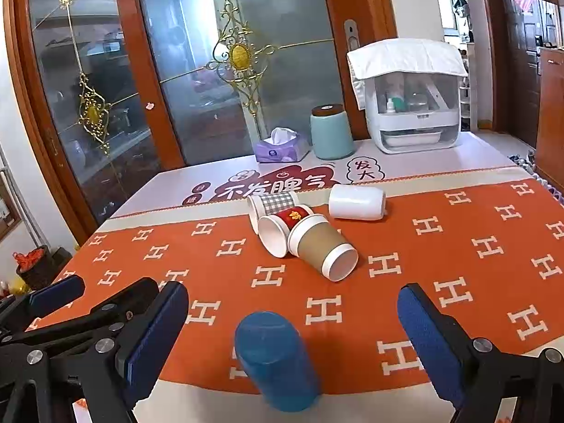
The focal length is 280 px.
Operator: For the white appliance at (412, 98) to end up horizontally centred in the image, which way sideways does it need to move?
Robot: left
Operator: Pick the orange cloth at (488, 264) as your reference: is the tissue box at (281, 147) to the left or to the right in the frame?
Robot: left
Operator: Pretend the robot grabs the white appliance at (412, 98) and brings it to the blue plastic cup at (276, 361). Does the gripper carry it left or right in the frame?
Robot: left
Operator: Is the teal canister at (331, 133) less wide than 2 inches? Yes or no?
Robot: No
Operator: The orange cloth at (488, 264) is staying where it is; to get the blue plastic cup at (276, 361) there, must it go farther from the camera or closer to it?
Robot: farther
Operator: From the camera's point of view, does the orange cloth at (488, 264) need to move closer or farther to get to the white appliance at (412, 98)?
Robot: farther
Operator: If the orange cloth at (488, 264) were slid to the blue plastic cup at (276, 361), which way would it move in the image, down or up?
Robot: down
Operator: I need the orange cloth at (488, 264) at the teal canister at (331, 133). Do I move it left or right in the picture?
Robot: left
